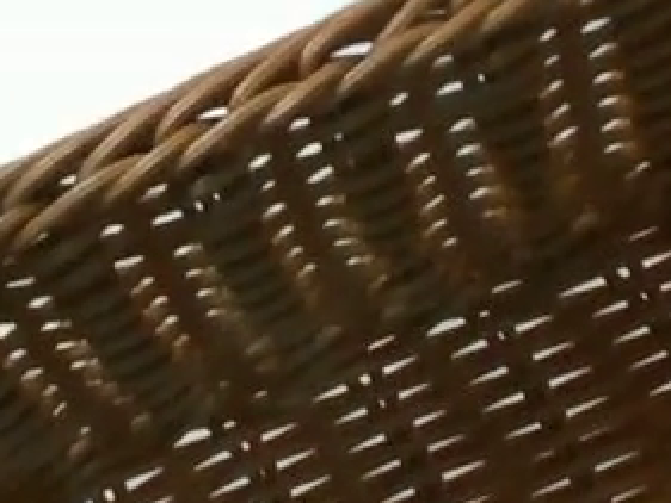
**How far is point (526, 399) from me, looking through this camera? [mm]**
263

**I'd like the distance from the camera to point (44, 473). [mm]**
253

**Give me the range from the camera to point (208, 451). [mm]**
264

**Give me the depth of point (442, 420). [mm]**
263

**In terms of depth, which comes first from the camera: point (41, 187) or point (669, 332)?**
point (41, 187)

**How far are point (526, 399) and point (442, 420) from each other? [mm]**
15

